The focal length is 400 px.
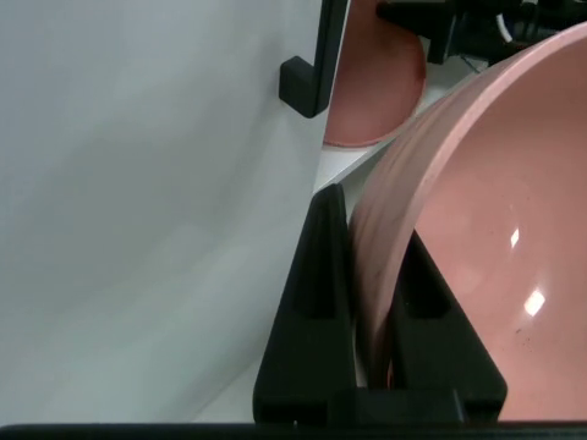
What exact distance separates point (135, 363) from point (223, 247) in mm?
96

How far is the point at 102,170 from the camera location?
0.140 meters

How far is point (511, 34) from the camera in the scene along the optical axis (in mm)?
368

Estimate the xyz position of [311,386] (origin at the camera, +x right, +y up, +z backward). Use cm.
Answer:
(0.3, -2.9, -6.9)

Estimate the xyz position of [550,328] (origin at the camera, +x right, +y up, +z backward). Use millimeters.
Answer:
(103, -44, -153)

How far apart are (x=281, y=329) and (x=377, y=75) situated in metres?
0.399

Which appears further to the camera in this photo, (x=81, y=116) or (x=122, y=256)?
(x=122, y=256)

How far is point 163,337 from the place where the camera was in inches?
10.57

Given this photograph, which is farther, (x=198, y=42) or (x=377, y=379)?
(x=198, y=42)

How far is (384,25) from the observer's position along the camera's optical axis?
0.427 metres

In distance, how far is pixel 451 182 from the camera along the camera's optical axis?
0.144m

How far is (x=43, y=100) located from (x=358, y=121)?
34.2cm

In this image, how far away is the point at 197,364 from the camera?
36.2 cm

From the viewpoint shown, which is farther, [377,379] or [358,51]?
[358,51]

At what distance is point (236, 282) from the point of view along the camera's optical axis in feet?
0.989

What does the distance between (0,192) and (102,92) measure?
39 mm

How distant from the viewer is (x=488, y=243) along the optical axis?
155mm
